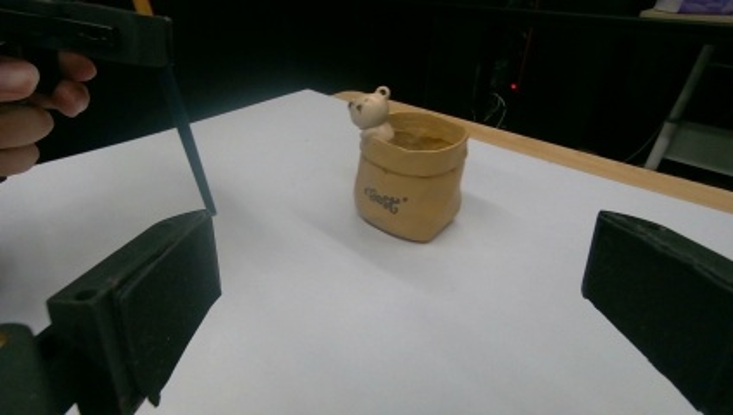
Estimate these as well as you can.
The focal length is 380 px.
In camera coordinates, the spot at (294,338) has a depth of 216 mm.
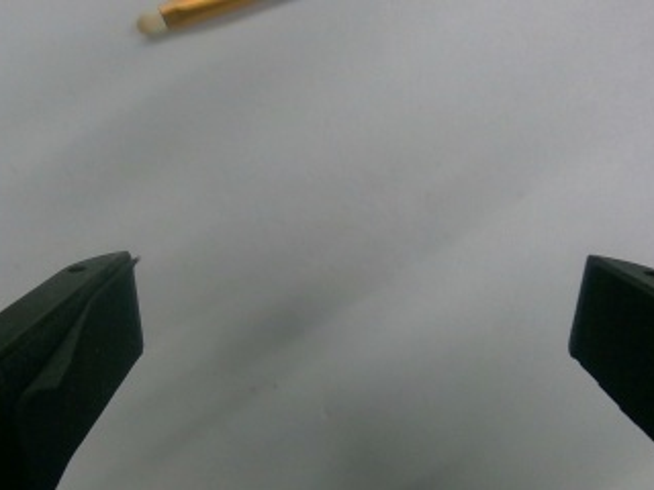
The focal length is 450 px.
In camera coordinates, the spot at (244,86) has a depth of 144 mm.
